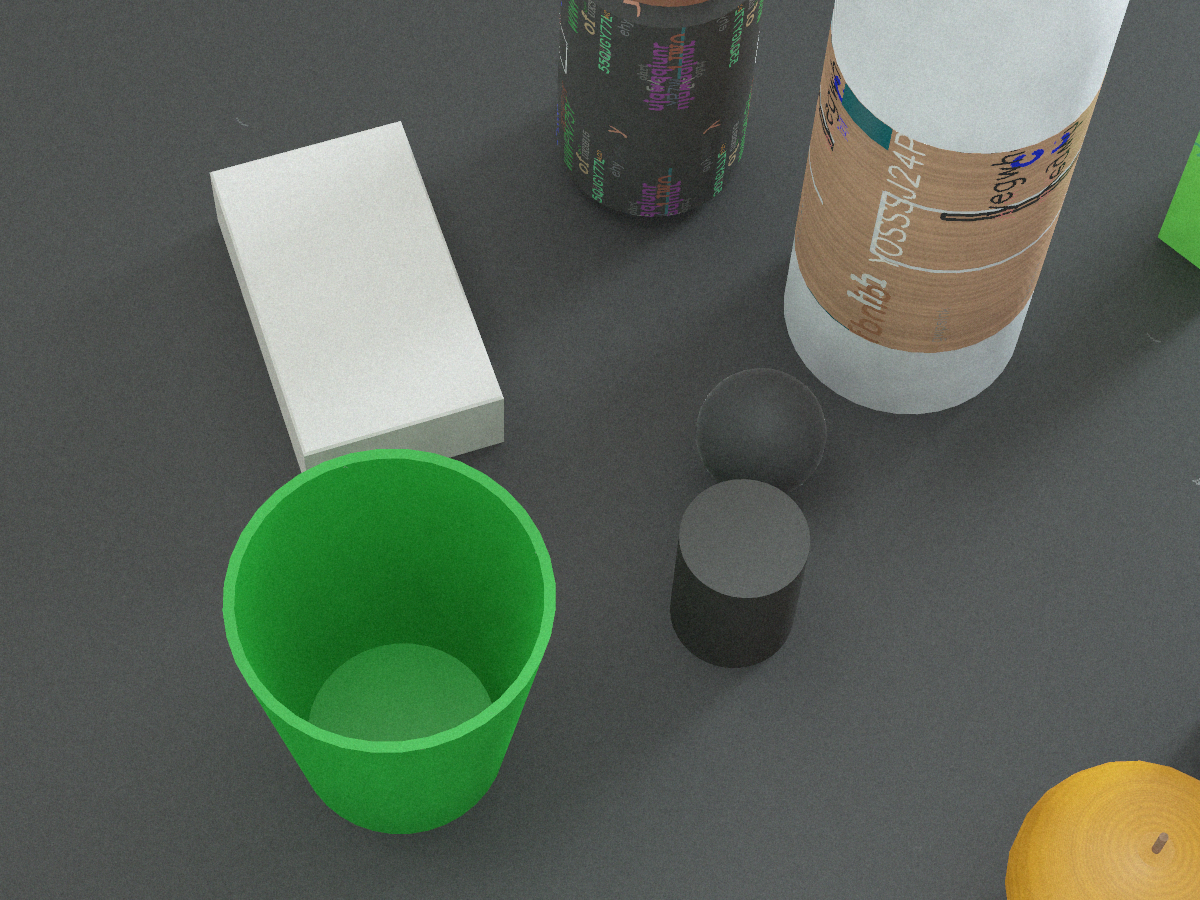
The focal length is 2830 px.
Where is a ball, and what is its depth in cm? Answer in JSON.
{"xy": [761, 429], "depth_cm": 84.2}
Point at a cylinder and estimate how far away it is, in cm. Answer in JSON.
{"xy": [738, 572], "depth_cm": 80.6}
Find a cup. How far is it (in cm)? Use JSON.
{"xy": [392, 630], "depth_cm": 83.8}
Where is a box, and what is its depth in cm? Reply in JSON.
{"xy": [357, 300], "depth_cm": 86.8}
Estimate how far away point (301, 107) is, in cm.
93.5
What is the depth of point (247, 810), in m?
0.82
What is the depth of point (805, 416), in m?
0.85
